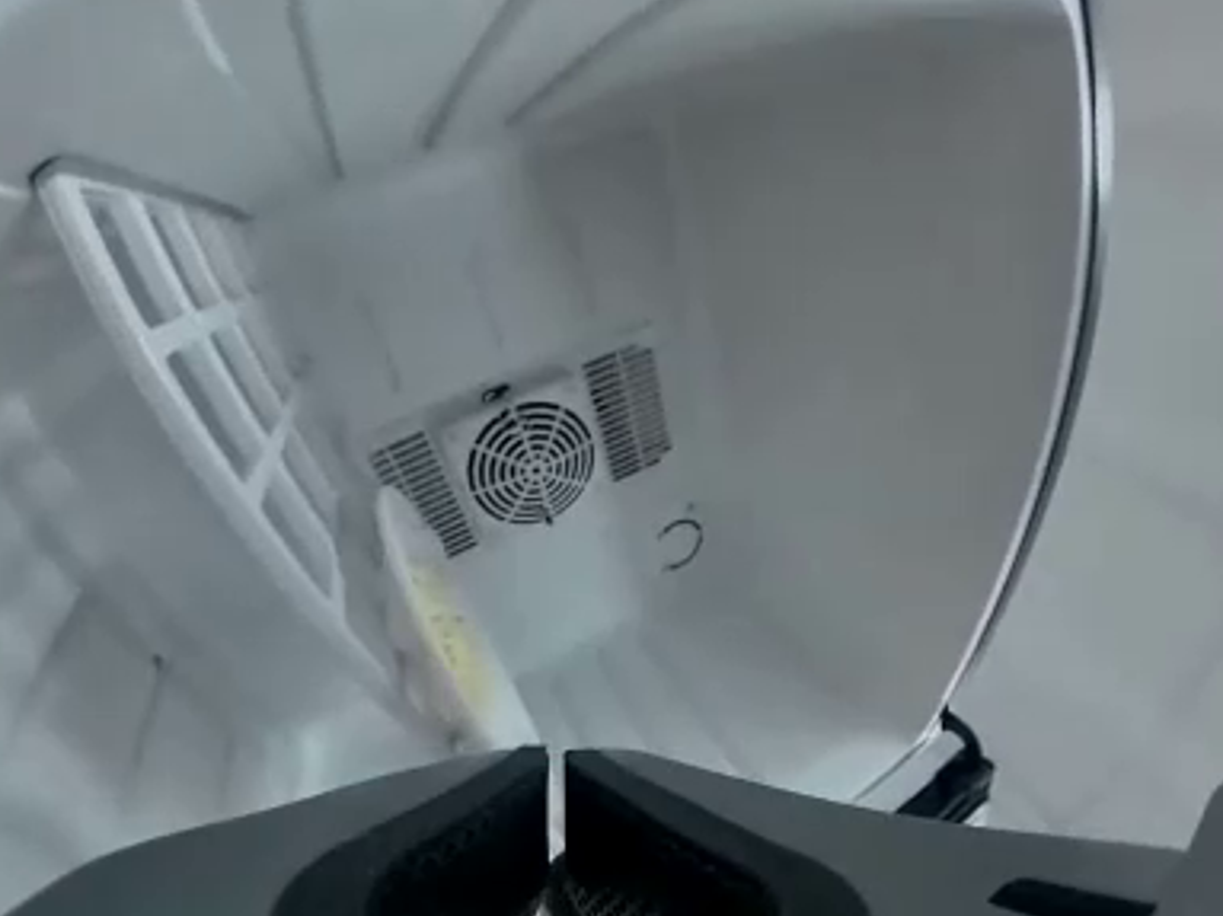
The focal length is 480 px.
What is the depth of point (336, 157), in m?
0.132
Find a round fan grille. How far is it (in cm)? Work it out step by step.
Location: (528, 458)
Endpoints: (467, 462), (595, 462)
Apparent span = 595 - 467 = 128 px
Real span ~ 8.2 cm
Depth = focal length * real span / apparent span = 480 * 8.2 / 128 = 30.7 cm
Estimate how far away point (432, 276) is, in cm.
22.7
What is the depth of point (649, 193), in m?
0.241
